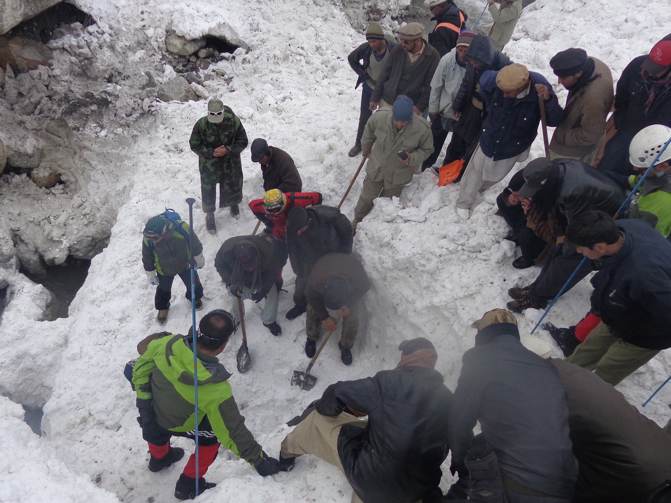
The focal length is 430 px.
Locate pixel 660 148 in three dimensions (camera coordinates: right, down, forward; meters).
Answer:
(2.53, -0.79, 3.66)

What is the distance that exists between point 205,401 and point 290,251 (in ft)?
7.44

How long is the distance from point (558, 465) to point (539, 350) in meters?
0.81

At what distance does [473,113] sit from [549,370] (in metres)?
3.40

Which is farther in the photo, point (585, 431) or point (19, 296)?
point (19, 296)

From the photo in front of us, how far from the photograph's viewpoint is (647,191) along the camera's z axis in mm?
3832

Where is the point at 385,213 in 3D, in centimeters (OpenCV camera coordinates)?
(64, -48, 575)

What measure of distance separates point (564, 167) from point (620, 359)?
5.43 feet

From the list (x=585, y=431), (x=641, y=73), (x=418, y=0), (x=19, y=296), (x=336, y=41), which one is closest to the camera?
(x=585, y=431)

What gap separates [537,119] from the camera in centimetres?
460

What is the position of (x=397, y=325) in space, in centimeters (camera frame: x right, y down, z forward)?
(76, 93, 541)

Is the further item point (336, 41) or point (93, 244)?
point (336, 41)

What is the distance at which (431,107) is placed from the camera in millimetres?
5618

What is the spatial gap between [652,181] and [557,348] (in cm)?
165

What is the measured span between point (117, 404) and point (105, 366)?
1.89ft

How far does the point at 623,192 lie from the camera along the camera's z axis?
13.1ft

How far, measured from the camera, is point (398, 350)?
5.39 metres

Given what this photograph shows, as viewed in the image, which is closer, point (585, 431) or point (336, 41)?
point (585, 431)

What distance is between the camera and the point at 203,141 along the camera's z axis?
5.79 meters

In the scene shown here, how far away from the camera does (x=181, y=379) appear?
323cm

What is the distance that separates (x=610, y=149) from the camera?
4.76 meters

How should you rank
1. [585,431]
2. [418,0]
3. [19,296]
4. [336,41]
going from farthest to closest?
1. [418,0]
2. [336,41]
3. [19,296]
4. [585,431]

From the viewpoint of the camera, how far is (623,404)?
2688 millimetres
